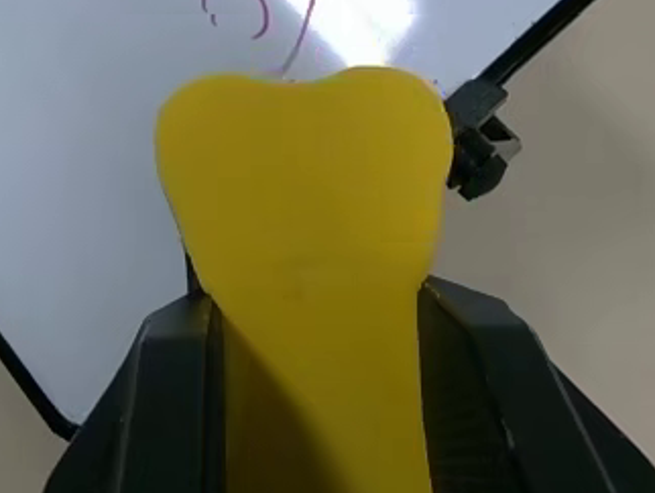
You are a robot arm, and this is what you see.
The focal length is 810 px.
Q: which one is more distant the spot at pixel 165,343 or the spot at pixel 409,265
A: The spot at pixel 409,265 lies farther out.
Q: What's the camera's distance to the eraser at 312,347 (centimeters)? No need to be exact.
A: Approximately 9 cm.
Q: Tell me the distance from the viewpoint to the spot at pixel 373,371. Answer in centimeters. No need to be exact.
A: Roughly 10 cm.
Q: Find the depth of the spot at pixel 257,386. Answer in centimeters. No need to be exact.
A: About 9 cm.
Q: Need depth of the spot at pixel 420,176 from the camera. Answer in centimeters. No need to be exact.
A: Somewhere near 10 cm.
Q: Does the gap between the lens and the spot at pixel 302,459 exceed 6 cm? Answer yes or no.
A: yes
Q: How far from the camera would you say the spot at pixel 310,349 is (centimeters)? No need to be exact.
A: Roughly 9 cm.
